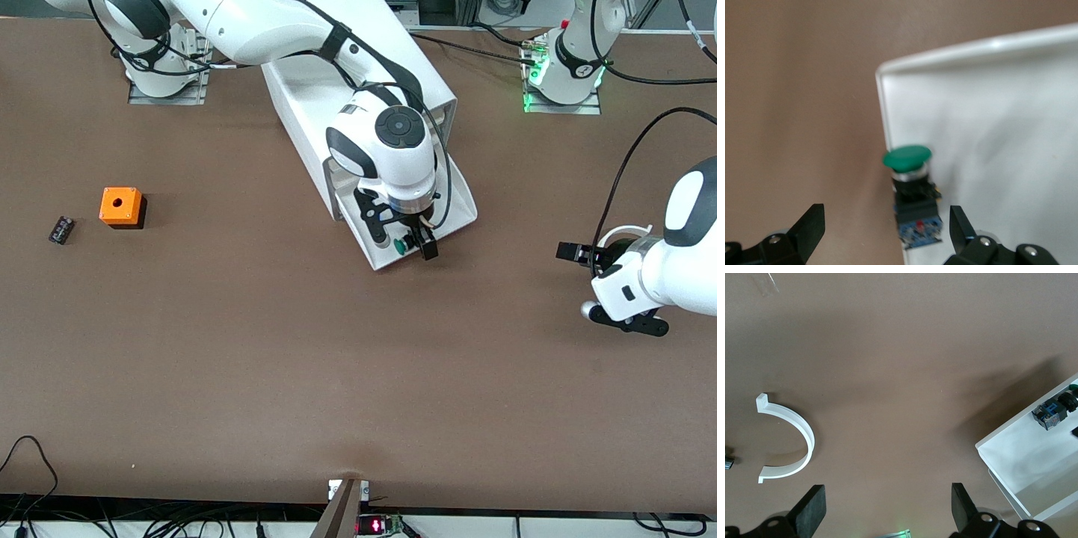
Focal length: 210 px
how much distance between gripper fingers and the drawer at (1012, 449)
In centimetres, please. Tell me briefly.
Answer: approx 41.7 centimeters
